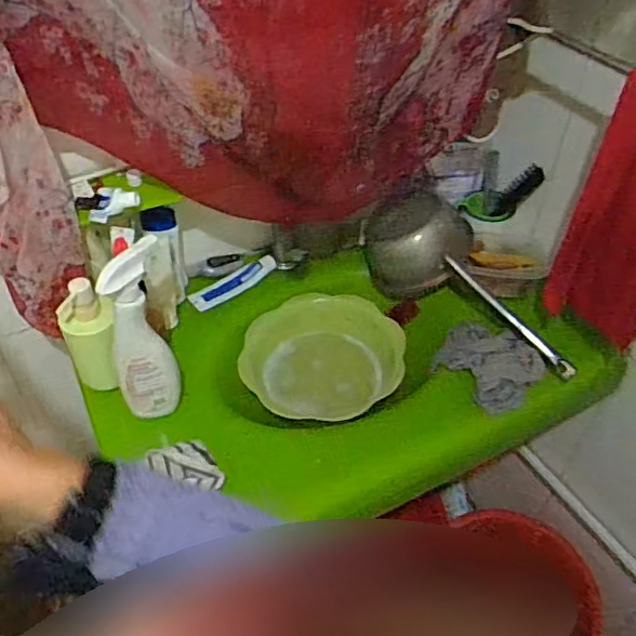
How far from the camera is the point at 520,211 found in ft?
3.532

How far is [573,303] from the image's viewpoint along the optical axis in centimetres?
97.2

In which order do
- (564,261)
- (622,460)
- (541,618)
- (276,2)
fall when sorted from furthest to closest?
1. (541,618)
2. (622,460)
3. (564,261)
4. (276,2)

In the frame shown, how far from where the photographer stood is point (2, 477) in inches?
15.12

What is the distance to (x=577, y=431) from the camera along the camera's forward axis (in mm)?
1135

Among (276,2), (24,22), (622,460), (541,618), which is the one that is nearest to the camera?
(24,22)

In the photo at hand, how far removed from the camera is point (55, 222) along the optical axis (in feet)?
2.564

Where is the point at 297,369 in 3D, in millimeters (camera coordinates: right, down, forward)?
(-34, 88, 1037)

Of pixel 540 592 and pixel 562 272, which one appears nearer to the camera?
pixel 562 272

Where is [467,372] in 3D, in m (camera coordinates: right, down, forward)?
(0.229, 0.083, 0.930)

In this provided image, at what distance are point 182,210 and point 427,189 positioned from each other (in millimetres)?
451

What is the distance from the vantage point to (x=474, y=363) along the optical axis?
925mm

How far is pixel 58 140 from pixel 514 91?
0.736 m

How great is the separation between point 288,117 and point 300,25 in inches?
4.58

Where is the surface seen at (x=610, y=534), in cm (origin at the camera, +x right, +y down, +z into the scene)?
(54.5, 40.4, 113.3)

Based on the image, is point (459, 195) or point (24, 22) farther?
point (459, 195)

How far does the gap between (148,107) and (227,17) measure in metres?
0.161

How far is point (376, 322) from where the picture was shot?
3.356ft

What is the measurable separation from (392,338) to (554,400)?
0.367 meters

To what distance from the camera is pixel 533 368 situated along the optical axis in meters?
0.897

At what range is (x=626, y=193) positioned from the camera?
2.486 ft

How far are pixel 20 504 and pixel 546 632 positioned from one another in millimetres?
1132

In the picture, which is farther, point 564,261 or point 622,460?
point 622,460
